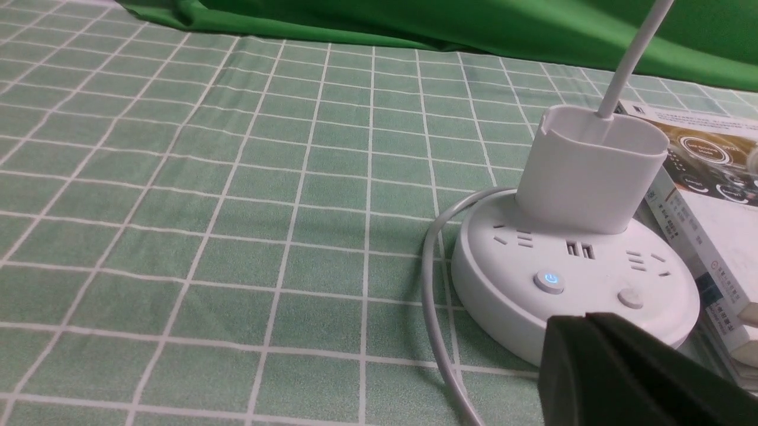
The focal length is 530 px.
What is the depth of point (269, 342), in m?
0.27
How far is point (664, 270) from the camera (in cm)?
30.3
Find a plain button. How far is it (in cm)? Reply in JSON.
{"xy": [630, 297], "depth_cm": 27.8}
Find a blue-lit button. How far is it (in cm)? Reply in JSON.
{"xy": [548, 280], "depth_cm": 28.1}
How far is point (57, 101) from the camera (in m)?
0.44
